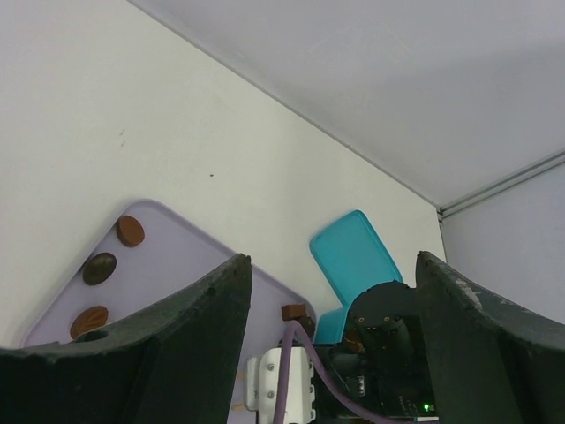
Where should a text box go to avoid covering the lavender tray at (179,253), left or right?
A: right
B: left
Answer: A: right
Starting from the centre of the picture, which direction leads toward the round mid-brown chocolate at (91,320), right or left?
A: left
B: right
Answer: A: left
